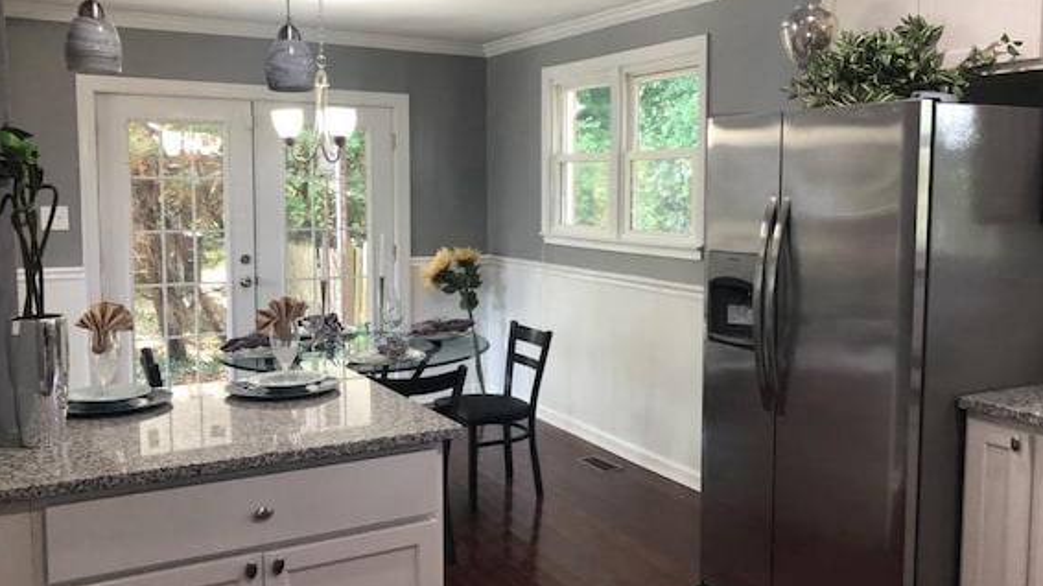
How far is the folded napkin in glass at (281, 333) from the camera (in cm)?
266.8
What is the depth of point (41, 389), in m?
2.154
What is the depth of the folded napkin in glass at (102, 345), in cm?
247.9
